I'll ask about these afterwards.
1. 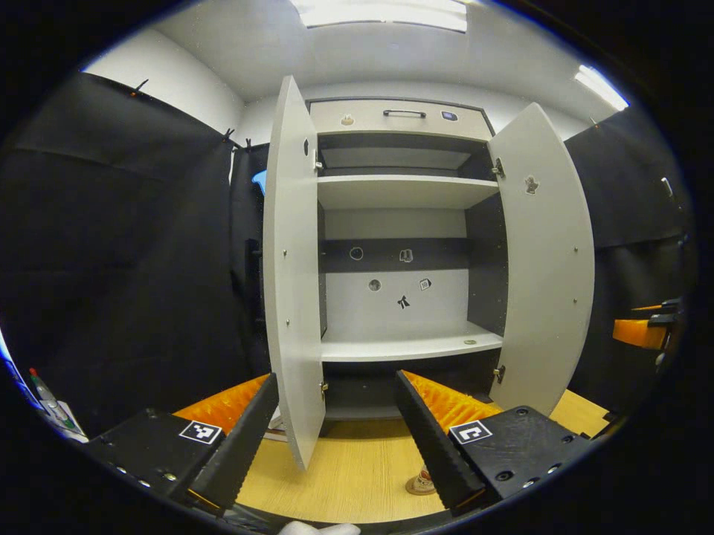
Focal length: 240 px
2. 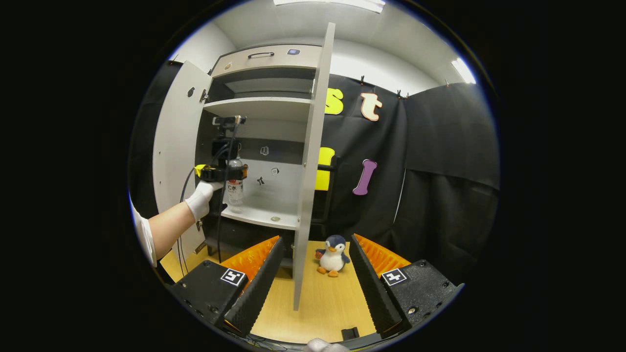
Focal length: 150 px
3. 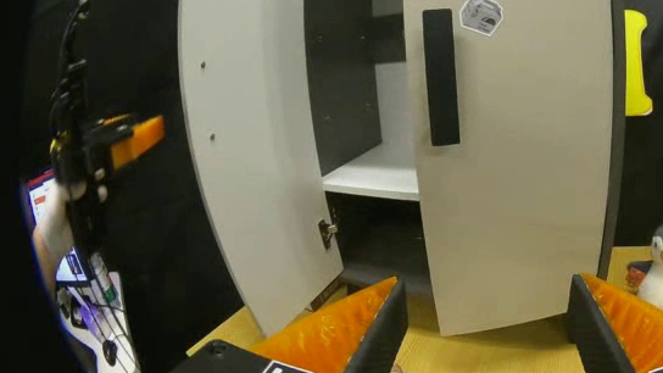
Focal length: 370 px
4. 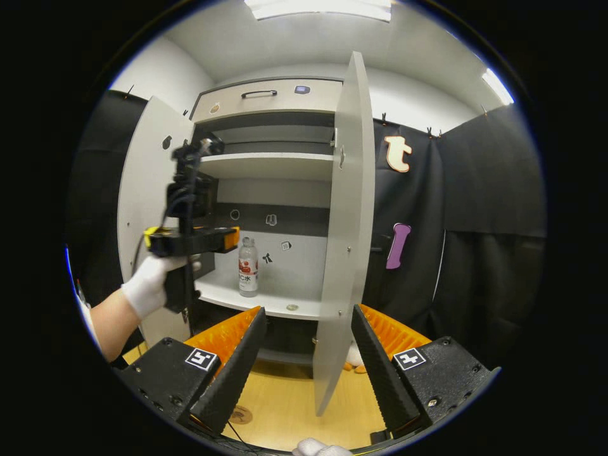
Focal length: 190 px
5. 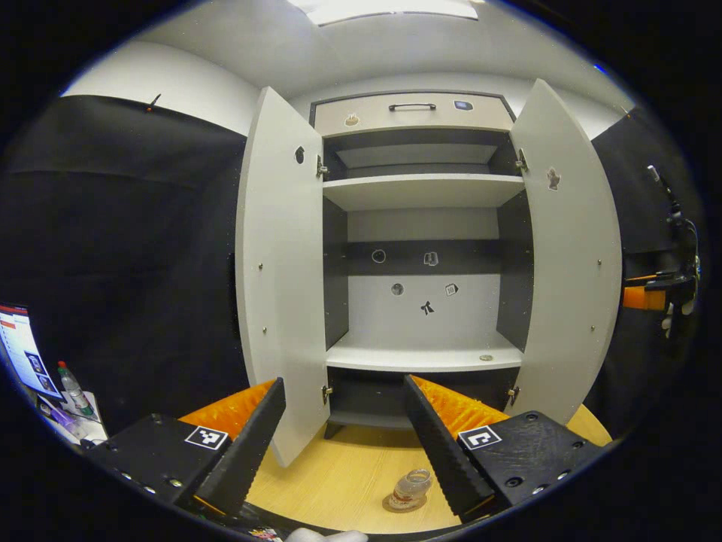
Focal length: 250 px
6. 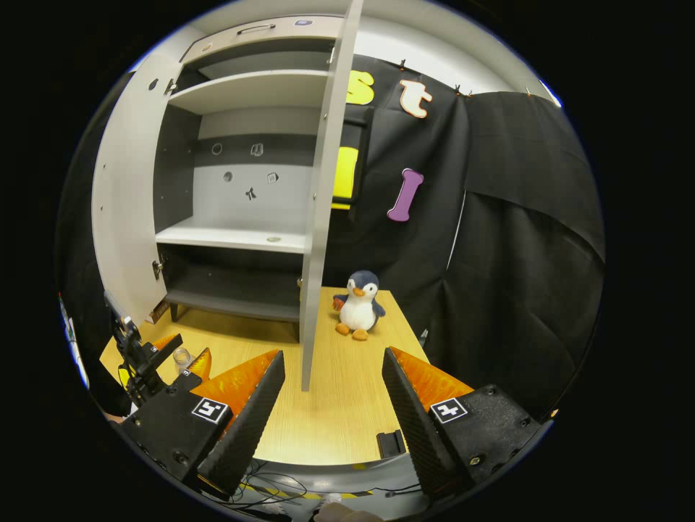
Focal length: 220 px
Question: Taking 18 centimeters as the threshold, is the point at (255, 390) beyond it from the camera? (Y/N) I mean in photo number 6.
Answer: N

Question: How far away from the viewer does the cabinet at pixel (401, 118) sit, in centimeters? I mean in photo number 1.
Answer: 48.3

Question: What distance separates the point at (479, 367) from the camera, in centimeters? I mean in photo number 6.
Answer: 78.7

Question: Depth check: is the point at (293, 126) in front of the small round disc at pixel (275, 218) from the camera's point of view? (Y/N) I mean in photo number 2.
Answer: N

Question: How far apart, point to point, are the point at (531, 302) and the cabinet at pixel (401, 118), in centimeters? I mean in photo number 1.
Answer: 57.0

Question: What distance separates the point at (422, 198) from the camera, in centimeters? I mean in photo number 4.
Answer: 89.5

